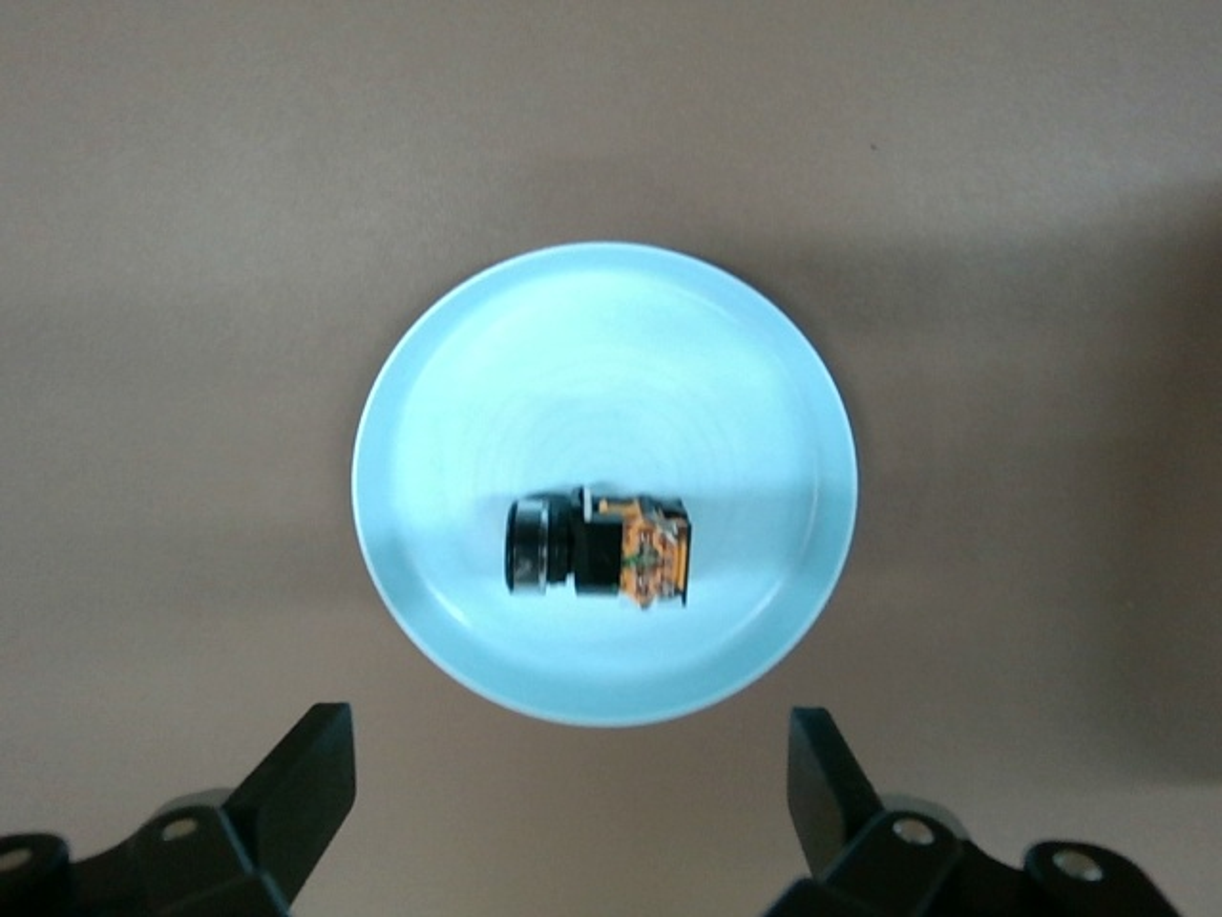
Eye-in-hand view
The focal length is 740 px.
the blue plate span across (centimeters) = 18.7
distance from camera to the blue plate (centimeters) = 27.5
